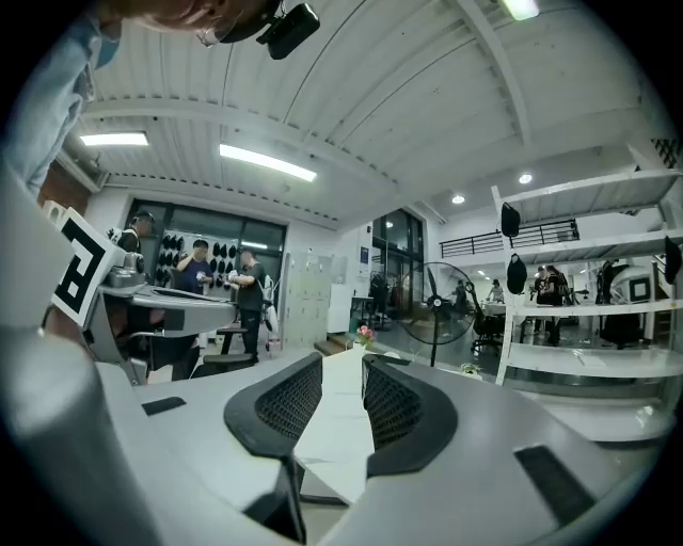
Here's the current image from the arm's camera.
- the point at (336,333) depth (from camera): 338cm.
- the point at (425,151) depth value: 163cm.
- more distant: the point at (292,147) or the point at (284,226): The point at (284,226).
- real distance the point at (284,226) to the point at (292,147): 205cm.
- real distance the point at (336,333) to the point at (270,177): 326cm.
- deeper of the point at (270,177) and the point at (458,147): The point at (270,177).
